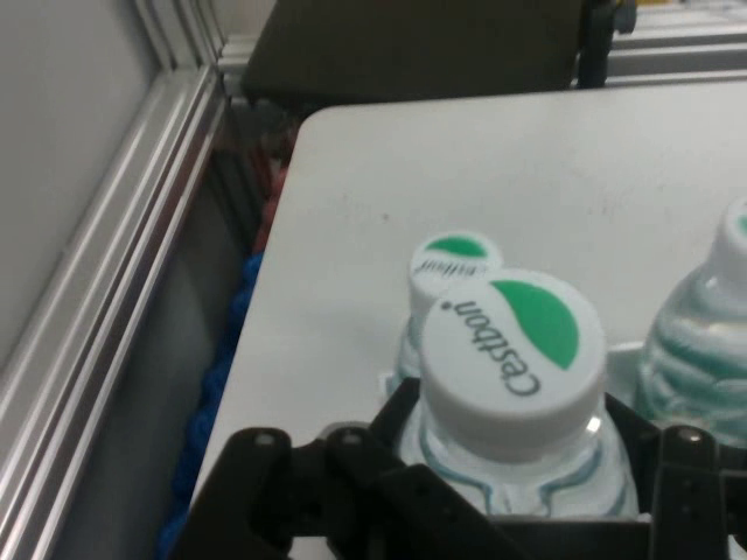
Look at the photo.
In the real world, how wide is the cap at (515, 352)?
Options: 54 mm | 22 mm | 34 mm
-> 34 mm
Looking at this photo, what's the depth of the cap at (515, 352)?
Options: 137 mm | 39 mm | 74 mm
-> 137 mm
